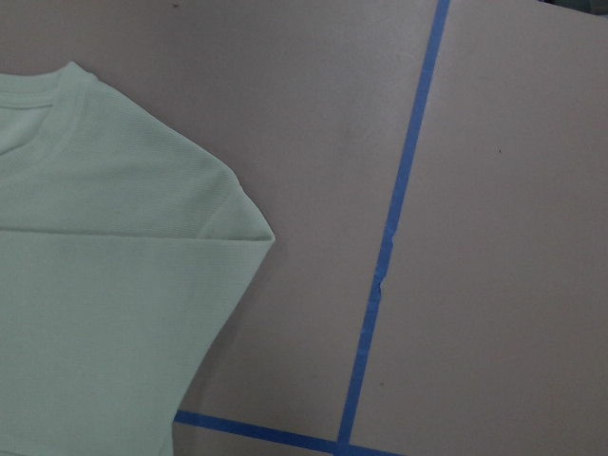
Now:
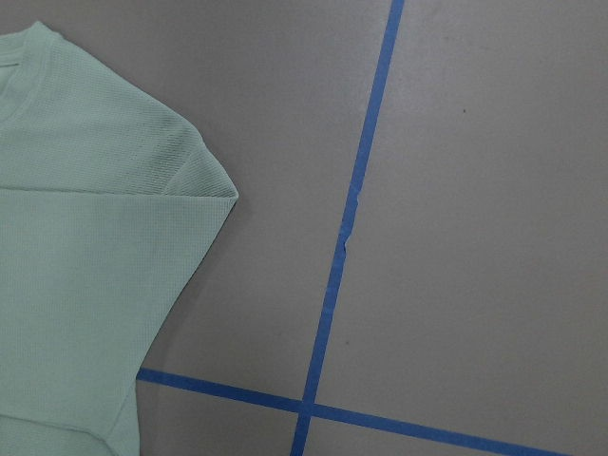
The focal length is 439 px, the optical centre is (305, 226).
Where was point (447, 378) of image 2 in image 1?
[481, 419]
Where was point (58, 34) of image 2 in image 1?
[93, 75]
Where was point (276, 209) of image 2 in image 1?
[312, 251]
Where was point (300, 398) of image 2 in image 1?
[335, 439]
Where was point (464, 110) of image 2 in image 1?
[499, 151]
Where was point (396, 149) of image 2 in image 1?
[431, 191]
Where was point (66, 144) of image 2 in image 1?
[102, 187]
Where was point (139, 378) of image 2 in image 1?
[176, 420]
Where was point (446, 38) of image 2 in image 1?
[481, 77]
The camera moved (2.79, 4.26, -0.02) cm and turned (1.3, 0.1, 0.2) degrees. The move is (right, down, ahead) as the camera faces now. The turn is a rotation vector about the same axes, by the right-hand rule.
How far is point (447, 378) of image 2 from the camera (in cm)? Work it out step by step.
Match in image 1: (481, 419)
Lens distortion: small
Without the rotation = (481, 419) rotated by (-1.3, -0.1, -0.2) degrees = (483, 430)
Parallax in y = 430 - 378 = 52 px
Pixels from centre = 430 - 226 = 204 px
Depth = (focal length × move down - pixels from centre × move ahead) / parallax = (439 × 4.26 - 204 × (-0.02)) / 52 = (1870.14 - (-4.08)) / 52 = 1874.22 / 52 = 36.0 cm
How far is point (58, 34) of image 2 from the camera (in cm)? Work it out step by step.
Match in image 1: (93, 75)
Lens distortion: small
Without the rotation = (93, 75) rotated by (-1.3, -0.1, -0.2) degrees = (93, 87)
Parallax in y = 87 - 34 = 53 px
Pixels from centre = 87 - 226 = -139 px
Depth = (focal length × move down - pixels from centre × move ahead) / parallax = (439 × 4.26 - (-139) × (-0.02)) / 53 = (1870.14 - 2.78) / 53 = 1867.36 / 53 = 35.2 cm
